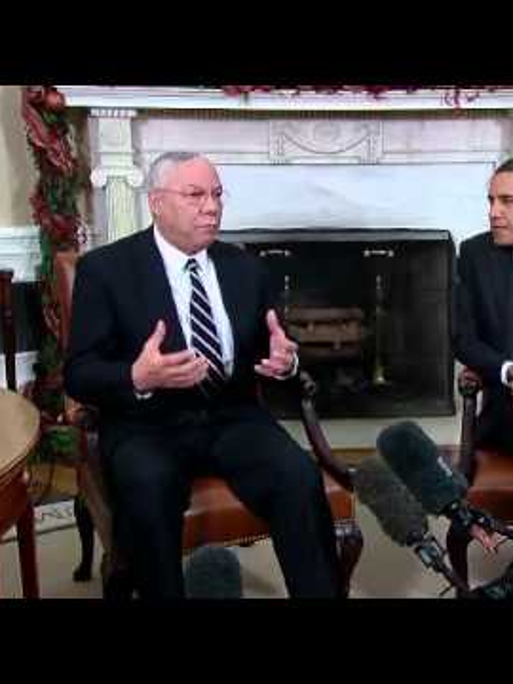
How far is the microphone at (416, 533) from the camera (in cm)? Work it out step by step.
Edge pixels: (358, 463), (463, 594)
Real size across the line of sight: about 16.0 cm
Apparent size = sqrt((463 - 358)^2 + (594 - 463)^2) = 168 px
Focal length: about 890 px
Distance = focal length * real size / apparent size = 890 * 16.0 / 168 = 84.8 cm
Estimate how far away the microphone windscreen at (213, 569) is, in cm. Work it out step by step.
Edge pixels: (183, 572), (241, 572)
Real size across the line of sight: about 5.7 cm
Apparent size = 241 - 183 = 58 px
Distance = focal length * real size / apparent size = 890 * 5.7 / 58 = 87.5 cm
